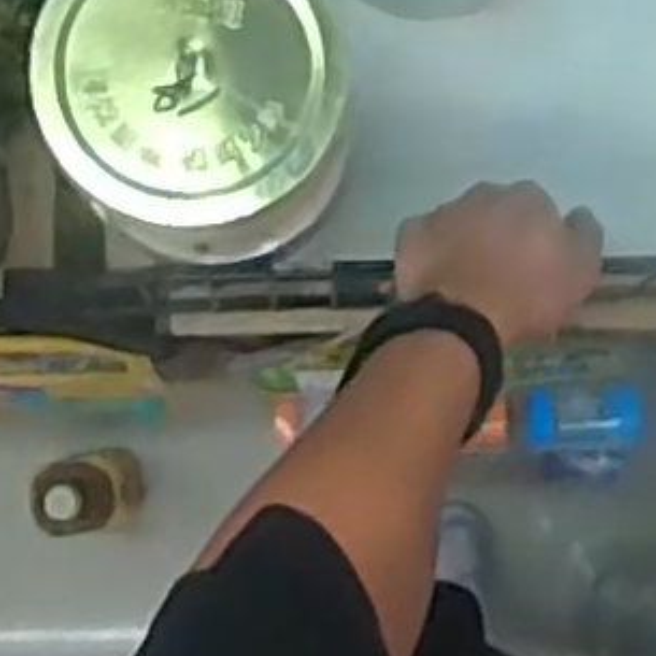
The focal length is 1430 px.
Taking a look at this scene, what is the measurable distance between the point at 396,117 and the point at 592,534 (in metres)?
1.003

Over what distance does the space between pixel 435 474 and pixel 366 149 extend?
37.3cm

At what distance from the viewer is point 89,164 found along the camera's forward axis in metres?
0.609

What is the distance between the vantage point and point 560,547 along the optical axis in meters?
1.742

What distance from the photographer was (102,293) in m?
0.796

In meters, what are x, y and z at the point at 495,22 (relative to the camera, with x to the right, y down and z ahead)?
(0.106, -0.192, 0.896)

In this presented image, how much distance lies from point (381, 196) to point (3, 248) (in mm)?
236

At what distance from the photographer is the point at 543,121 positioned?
0.907 meters

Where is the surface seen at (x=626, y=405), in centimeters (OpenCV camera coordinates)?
(18.7, 4.8, 91.6)

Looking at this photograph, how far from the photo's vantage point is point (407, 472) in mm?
544

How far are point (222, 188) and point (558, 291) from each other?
0.566 feet

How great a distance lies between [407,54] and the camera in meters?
0.888

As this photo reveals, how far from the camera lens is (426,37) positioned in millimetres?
889

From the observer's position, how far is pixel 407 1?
31.73 inches

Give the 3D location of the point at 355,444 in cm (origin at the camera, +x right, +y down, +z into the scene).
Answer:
(1.0, 4.3, 54.6)

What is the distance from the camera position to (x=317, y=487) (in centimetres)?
52.3
